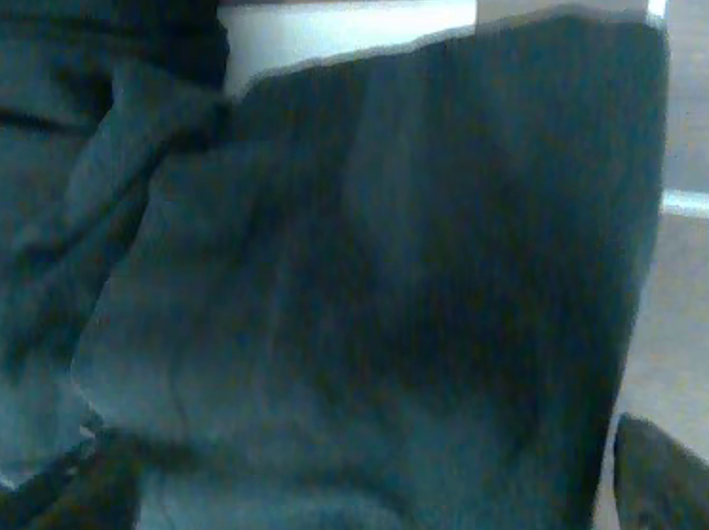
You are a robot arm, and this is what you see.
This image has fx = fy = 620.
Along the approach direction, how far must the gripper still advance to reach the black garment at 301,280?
Approx. 3.4cm.
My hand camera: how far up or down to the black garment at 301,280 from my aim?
Up by 1.4cm.
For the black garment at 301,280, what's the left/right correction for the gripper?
Left by 0.9cm.
